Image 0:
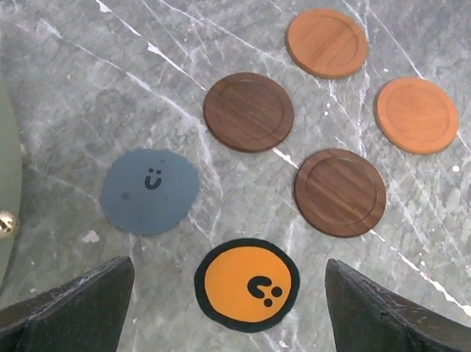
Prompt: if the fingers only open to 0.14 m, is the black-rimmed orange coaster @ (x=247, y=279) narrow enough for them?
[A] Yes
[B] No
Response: A

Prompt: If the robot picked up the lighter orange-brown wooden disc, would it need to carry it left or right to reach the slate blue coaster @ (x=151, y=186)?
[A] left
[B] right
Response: A

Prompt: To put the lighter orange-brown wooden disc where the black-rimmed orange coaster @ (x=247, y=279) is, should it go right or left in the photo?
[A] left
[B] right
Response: A

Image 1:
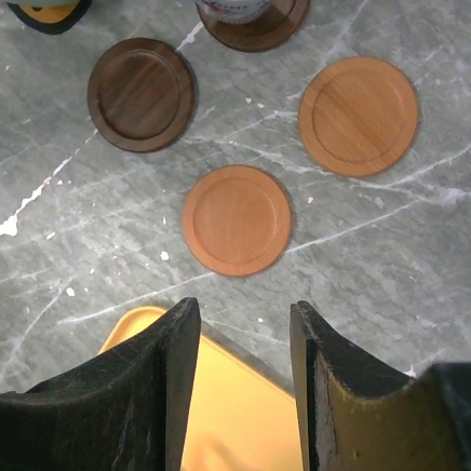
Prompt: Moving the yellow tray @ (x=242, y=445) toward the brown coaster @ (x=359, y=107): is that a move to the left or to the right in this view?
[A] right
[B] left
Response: A

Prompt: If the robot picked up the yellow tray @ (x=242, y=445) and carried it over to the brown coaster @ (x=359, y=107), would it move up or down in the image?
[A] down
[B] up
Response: B

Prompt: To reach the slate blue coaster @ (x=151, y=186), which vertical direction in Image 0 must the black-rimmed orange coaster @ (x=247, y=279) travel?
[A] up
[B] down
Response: A

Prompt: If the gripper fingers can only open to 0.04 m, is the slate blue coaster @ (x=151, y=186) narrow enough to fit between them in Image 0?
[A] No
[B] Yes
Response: A

